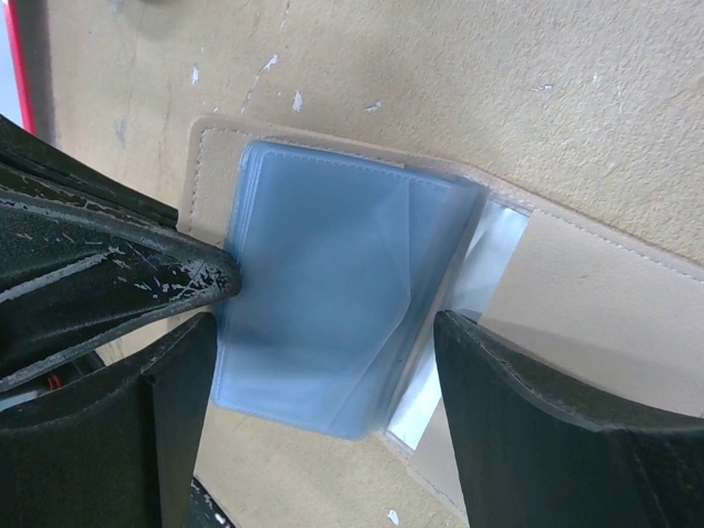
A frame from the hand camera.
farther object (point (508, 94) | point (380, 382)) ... Point (380, 382)
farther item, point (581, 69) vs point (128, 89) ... Point (128, 89)
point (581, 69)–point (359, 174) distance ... 2.4 in
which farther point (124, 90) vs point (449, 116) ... Point (124, 90)
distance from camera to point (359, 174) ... 5.0 in
